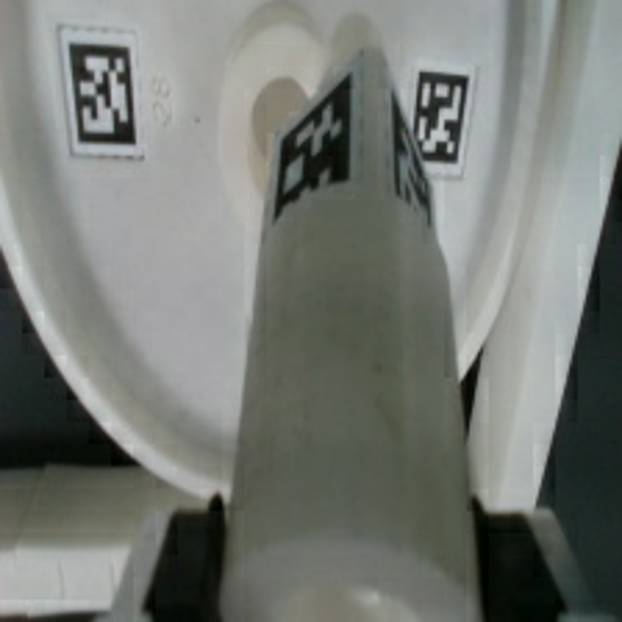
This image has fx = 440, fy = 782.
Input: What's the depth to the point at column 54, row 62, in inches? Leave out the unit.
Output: 5.9
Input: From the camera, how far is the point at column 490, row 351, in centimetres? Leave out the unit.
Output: 19.9
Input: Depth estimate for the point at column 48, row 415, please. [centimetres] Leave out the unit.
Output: 18.7
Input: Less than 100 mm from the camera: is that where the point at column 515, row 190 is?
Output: No.
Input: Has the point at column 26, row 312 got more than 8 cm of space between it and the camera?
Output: Yes.
